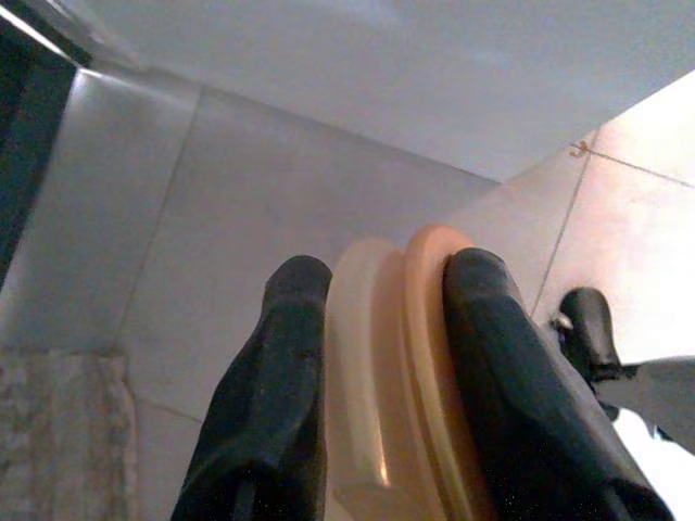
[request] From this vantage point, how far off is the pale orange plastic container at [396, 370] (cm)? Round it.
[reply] approximately 7 cm
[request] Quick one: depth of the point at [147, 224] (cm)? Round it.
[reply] approximately 67 cm
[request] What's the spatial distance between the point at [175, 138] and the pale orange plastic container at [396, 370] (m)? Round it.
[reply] approximately 0.68 m
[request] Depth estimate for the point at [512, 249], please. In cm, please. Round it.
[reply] approximately 63 cm
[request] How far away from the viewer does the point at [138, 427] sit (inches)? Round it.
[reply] approximately 23 in
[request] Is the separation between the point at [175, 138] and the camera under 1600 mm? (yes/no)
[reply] yes
